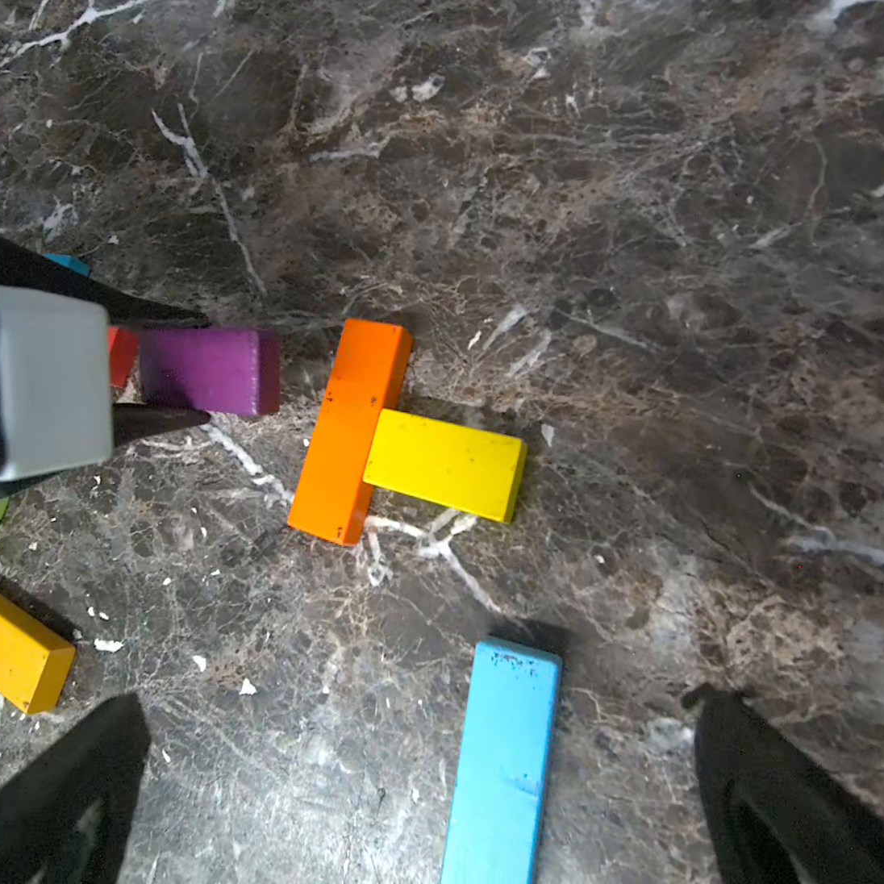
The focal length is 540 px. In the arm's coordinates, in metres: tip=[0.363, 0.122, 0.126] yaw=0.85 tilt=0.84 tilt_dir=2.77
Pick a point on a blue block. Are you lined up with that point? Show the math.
Blue block: at (506, 753)
Going straight down, the gripper lands at: (517, 665)
Error right in the picture ≈ -0.005 m
Error up in the picture ≈ -0.026 m
Picture right, in the arm's axes = (cos(yaw), sin(yaw)) = (cos(0.85), sin(0.85)) = (0.660, 0.751)
Picture up, in the arm's axes = (-sin(yaw), cos(yaw)) = (-0.751, 0.660)
Move = error right · picture right + error up · picture up = -0.005 · (0.660, 0.751) + (-0.026) · (-0.751, 0.660) = (0.016, -0.021) m
New position = tip + move = (0.363, 0.122) + (0.016, -0.021) = (0.379, 0.101) m
Length of the move = √(0.016² + (-0.021)²) = 0.026 m
Lined up (within 0.02 m)? 0.026 ≥ 0.02, so no
